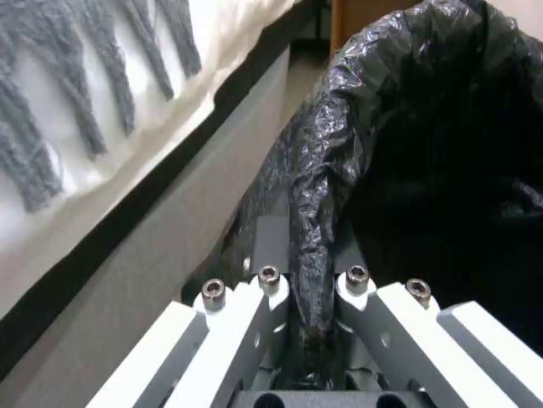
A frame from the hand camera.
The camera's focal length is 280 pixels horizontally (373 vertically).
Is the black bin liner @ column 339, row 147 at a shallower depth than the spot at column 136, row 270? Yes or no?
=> yes
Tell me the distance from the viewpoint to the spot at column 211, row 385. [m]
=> 0.063 m
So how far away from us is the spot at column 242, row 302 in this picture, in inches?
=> 3.3 in
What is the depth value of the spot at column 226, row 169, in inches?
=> 24.9 in
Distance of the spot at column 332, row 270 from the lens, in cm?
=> 9.9 cm
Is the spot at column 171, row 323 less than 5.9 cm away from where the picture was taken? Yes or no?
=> no
